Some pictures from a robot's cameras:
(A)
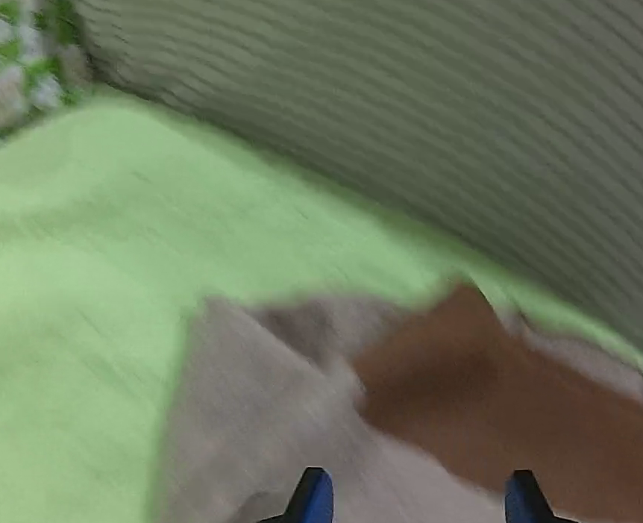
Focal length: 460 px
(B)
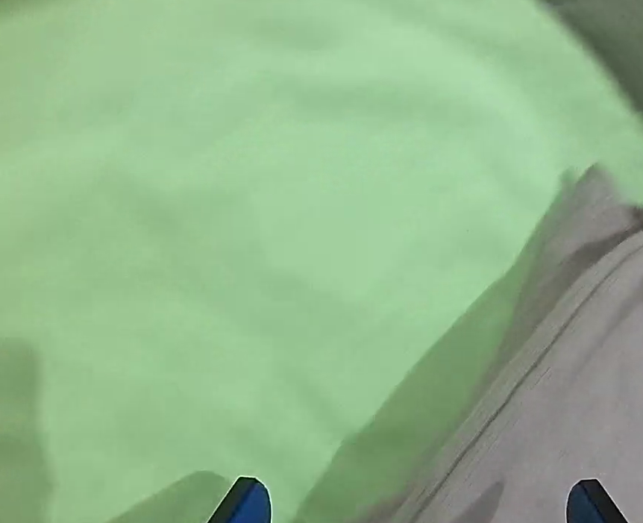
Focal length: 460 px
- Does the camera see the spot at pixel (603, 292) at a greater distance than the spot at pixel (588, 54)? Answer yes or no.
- no
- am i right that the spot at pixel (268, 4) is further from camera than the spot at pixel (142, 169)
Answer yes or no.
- yes
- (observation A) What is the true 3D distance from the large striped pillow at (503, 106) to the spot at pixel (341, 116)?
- 0.090 metres
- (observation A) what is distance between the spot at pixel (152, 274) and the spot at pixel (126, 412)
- 0.072 metres
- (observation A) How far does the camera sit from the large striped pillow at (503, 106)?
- 0.212 metres
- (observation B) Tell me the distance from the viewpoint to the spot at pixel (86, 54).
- 0.178 metres
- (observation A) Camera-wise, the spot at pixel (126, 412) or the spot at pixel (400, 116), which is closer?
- the spot at pixel (126, 412)
